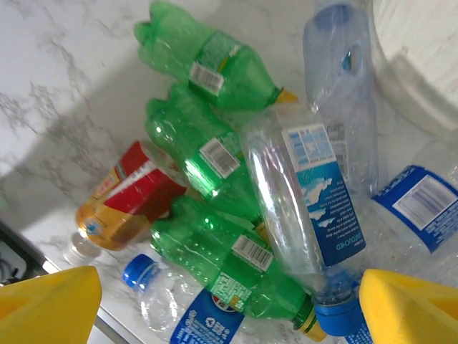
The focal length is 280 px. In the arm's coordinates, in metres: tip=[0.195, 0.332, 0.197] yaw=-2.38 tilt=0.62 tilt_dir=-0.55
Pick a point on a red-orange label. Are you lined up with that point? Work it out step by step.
Red-orange label: at (125, 193)
Going straight down, the gripper lands at: (261, 247)
Error right in the image ≈ -0.110 m
Error up in the image ≈ 0.043 m
Image right, in the arm's axes = (cos(yaw), sin(yaw)) = (cos(-2.38), sin(-2.38)) = (-0.724, -0.690)
Image up, in the arm's axes = (-sin(yaw), cos(yaw)) = (0.690, -0.724)
Move = error right × image right + error up × image up = -0.110 × (-0.724, -0.690) + 0.043 × (0.690, -0.724) = (0.109, 0.045) m
Goal = tip + move = (0.195, 0.332) + (0.109, 0.045) = (0.304, 0.377) m
Distance to move = √(0.109² + 0.045²) = 0.118 m
Lined up (within 0.02 m)? 0.118 ≥ 0.02, so no
